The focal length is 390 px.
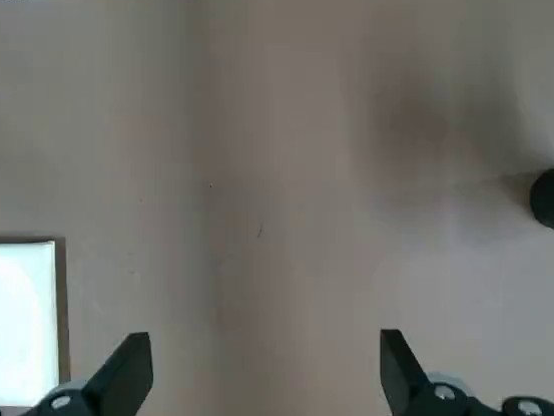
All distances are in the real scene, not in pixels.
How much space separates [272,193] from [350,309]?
21.1 centimetres

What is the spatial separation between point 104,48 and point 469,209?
0.588 metres

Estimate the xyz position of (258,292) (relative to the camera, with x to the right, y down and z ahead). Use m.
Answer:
(-0.027, 0.127, 0.590)

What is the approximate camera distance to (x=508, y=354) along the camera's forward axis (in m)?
0.597

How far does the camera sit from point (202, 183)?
0.575 m

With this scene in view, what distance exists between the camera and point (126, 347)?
13.4cm

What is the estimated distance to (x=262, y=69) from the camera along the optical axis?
1.836 ft

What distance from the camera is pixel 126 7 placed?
0.554 m

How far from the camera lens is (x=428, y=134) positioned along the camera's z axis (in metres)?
0.566

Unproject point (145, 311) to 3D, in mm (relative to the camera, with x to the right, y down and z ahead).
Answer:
(-197, 155, 594)

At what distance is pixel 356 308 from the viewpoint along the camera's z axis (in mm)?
592

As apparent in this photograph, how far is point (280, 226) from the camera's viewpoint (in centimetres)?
58.0

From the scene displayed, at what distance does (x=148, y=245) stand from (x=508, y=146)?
22.03 inches

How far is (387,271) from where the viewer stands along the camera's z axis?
58.6cm

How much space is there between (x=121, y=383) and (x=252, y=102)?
0.490 meters

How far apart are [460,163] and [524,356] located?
1.053ft

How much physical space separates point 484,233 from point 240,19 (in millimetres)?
483

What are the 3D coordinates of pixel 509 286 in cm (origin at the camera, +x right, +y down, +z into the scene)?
(36.0, 12.1, 58.7)
